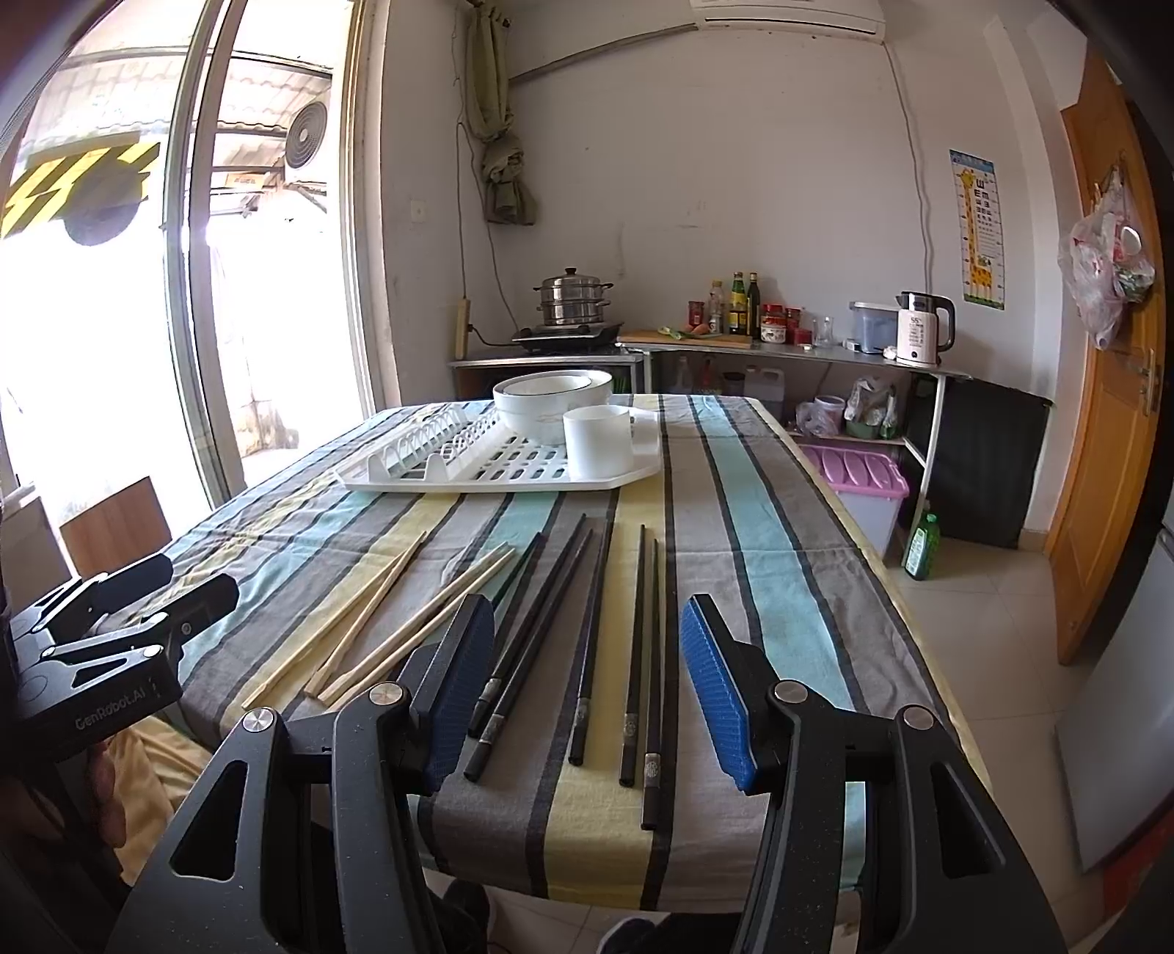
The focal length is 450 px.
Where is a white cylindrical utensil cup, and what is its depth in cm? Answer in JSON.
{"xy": [596, 432], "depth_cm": 43.1}
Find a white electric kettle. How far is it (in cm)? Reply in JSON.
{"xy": [919, 346], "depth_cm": 105.7}
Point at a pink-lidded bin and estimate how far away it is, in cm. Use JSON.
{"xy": [866, 481], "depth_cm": 128.7}
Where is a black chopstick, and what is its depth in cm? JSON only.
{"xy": [637, 617], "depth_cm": 27.5}
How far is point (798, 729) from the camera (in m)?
0.06
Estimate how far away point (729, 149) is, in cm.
137.0
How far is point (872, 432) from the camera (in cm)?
145.9
